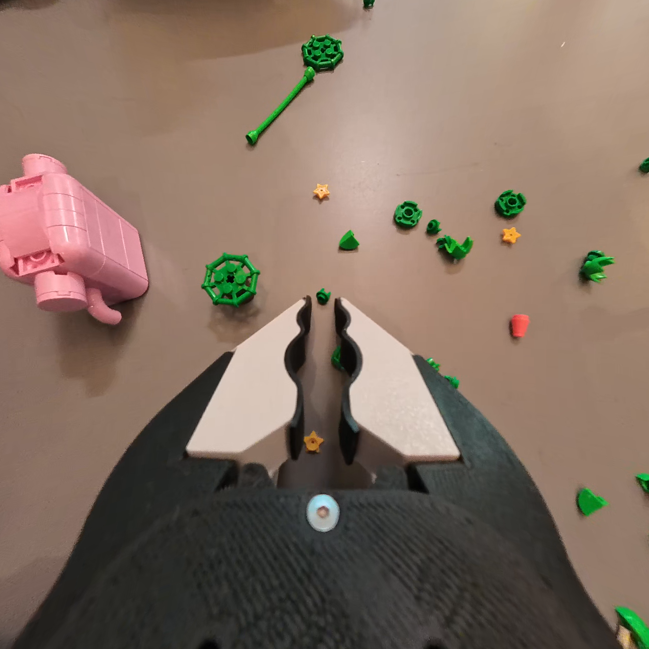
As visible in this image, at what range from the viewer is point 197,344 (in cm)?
15.2

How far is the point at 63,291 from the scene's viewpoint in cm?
11.4

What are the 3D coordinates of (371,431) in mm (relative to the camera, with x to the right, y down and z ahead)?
(12, 27, 68)

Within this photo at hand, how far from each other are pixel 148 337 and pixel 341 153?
0.164 m

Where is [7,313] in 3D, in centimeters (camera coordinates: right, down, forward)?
(-18.3, -0.6, 15.7)

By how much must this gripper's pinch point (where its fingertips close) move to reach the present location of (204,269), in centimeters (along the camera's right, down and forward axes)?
(-7.1, -1.8, 0.9)

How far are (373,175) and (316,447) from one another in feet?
0.542

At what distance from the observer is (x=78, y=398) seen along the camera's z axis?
0.147 meters

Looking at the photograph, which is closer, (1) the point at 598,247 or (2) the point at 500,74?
(1) the point at 598,247

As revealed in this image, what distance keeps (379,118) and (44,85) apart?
23.7cm

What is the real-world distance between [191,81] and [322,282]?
176mm

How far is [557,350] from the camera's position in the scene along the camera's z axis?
5.85 inches

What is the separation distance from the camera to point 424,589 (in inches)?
1.63

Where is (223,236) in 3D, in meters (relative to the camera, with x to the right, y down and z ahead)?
(-0.062, -0.054, 0.167)

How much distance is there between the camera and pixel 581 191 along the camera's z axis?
6.66 inches

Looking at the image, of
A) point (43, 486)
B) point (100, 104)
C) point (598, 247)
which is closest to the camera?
point (43, 486)

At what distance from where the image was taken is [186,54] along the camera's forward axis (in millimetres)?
197

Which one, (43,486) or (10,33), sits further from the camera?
(10,33)

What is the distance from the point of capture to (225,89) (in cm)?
19.0

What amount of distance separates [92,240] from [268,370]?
10.8cm

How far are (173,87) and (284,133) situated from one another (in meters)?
0.088

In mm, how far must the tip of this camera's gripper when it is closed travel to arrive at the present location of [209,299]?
67

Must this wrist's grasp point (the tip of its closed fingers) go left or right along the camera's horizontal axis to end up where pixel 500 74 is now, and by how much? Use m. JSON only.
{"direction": "right", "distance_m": 0.122}

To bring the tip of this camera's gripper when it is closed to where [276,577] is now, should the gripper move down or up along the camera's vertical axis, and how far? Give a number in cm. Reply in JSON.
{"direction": "down", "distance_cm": 5.4}

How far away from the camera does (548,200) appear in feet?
0.552

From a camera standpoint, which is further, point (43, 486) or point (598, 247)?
point (598, 247)

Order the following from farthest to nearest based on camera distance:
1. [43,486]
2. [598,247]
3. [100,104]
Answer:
1. [100,104]
2. [598,247]
3. [43,486]
